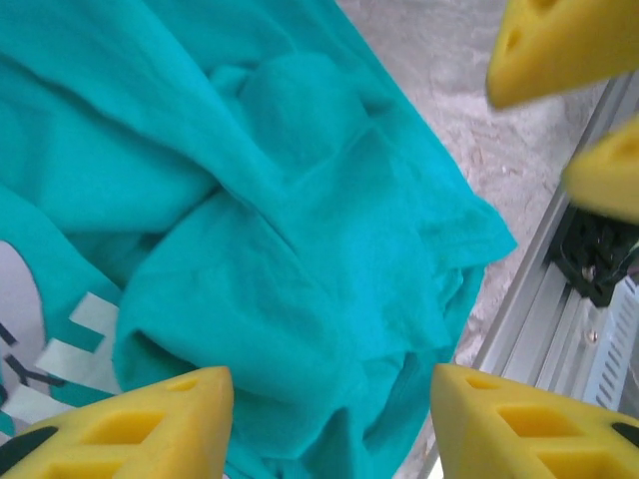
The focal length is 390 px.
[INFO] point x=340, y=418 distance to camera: 171 mm
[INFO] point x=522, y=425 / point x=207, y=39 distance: 220 mm
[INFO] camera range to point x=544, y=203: 332 mm
